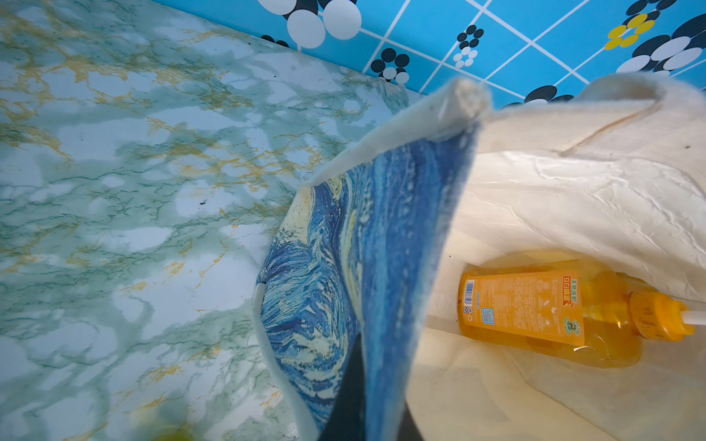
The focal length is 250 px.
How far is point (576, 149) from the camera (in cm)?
11.3
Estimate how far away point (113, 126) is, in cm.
26.6
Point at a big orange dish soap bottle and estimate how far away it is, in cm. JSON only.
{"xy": [570, 309], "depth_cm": 24.9}
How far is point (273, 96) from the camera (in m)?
0.352
